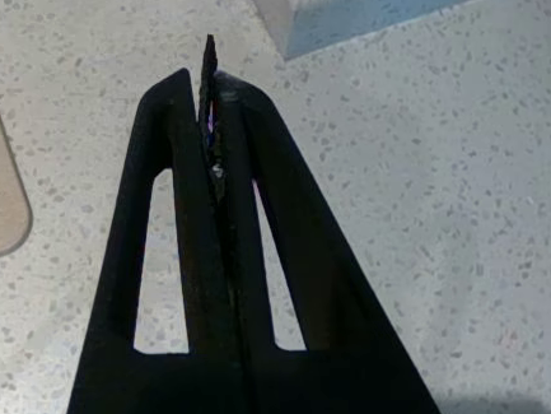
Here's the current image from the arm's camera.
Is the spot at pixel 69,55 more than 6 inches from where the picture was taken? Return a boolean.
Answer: true
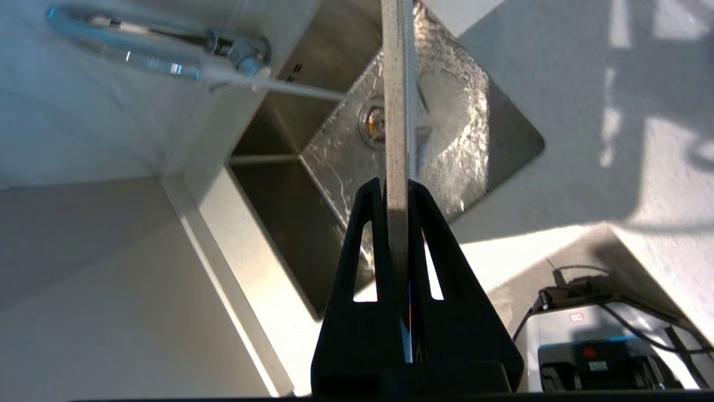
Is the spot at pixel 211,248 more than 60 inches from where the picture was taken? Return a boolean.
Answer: false
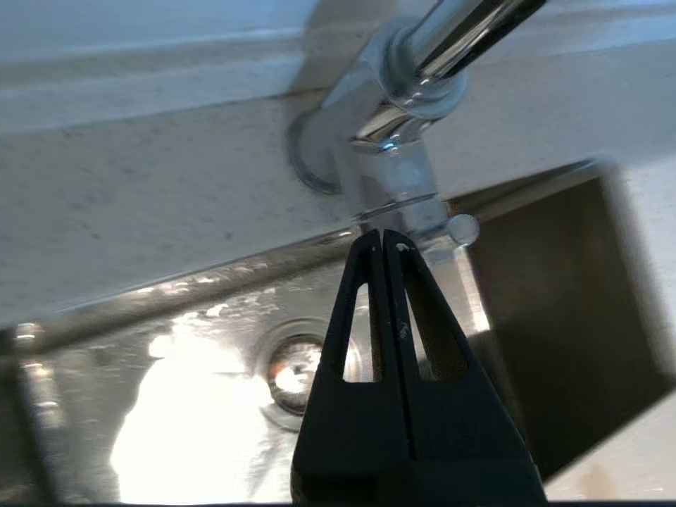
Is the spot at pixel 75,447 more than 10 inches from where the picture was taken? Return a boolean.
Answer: true
